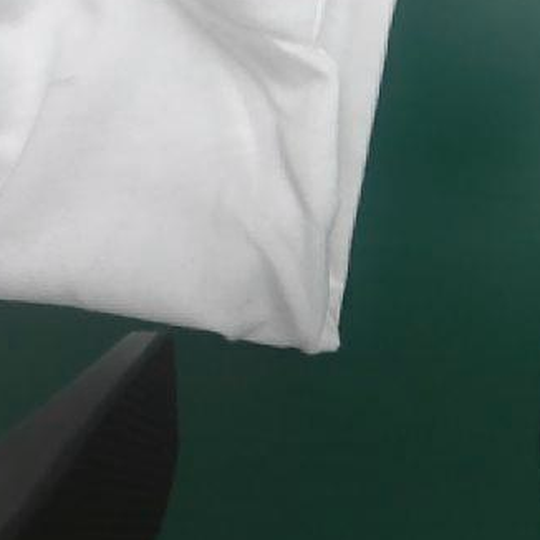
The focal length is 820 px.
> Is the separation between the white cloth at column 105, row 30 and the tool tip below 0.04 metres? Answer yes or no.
No
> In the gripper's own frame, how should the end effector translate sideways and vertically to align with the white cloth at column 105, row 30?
Left 0.055 metres; up 0.041 metres
